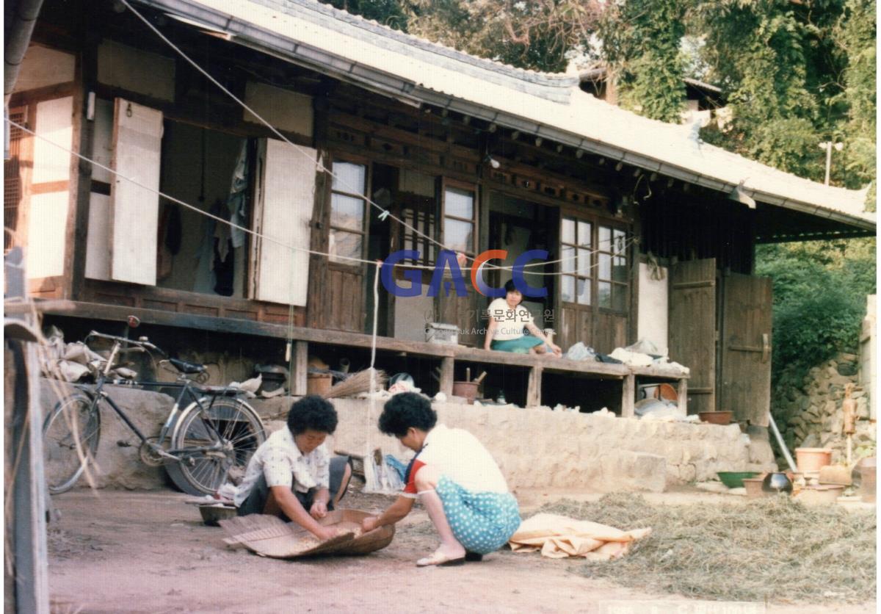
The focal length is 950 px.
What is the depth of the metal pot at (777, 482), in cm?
900.8
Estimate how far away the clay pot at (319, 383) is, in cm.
881.2
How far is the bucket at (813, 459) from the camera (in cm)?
928.1
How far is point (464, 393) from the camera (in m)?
9.930
